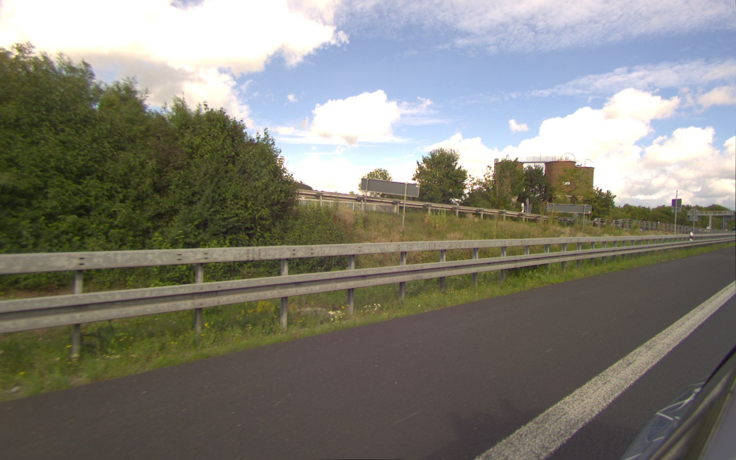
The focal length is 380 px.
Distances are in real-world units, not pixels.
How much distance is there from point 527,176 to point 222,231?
48.7 meters

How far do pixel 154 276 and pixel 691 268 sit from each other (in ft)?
58.8

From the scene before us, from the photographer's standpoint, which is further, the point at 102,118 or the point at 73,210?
the point at 102,118

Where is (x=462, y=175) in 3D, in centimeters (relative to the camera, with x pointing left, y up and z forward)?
(-1088, 529, 4154)

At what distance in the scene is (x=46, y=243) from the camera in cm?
641

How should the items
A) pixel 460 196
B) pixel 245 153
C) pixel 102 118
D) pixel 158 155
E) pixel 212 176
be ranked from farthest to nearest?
1. pixel 460 196
2. pixel 245 153
3. pixel 212 176
4. pixel 158 155
5. pixel 102 118

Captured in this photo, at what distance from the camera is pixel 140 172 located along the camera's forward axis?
7.85 m

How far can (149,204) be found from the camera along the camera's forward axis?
795cm

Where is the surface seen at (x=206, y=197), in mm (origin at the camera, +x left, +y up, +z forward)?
(3478, 595, 8458)

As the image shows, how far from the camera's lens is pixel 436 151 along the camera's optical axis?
4168 cm

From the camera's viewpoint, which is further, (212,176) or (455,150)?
(455,150)

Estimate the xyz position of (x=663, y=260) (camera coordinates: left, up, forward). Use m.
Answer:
(-14.11, -1.57, 17.84)

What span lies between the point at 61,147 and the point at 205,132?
2841 mm

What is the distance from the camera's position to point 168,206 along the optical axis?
7917 millimetres

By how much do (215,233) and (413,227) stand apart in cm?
920

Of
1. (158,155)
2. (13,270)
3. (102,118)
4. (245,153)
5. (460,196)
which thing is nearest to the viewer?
(13,270)

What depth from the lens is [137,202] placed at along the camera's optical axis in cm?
783

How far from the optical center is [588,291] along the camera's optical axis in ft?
28.8

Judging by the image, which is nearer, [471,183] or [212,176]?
[212,176]

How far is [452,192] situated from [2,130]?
38.6 meters

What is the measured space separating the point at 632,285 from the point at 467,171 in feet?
111

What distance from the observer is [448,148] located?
4328 centimetres

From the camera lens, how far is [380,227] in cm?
1420
